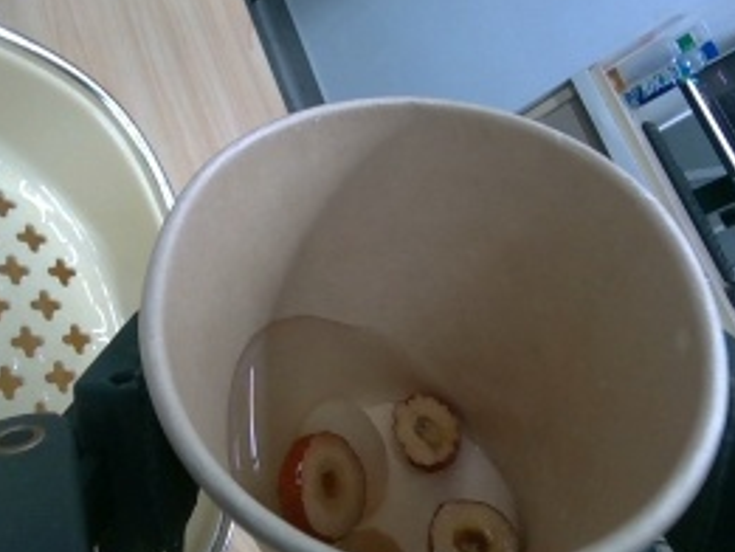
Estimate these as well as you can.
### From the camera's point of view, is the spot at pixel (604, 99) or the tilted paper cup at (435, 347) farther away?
the spot at pixel (604, 99)

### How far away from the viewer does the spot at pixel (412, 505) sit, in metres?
0.121 m

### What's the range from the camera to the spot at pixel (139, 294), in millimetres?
161 mm

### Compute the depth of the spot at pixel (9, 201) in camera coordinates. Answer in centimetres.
15.3 cm

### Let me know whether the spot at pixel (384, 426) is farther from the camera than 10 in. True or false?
false

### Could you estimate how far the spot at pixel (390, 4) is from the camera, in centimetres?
159.1 cm

